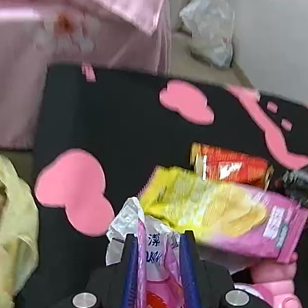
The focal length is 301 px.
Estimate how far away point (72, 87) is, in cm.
34.2
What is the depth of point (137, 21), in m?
0.350
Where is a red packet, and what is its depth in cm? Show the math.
Position in the image: (228, 165)
Endpoints: (190, 158), (269, 175)
Apparent span = sqrt((269 - 190)**2 + (175 - 158)**2) = 81 px
Real span ~ 8.0 cm
Depth = focal length * real span / apparent span = 301 * 8.0 / 81 = 29.7 cm
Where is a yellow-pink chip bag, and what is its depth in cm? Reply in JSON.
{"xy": [223, 216], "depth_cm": 22.4}
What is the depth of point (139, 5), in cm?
35.1
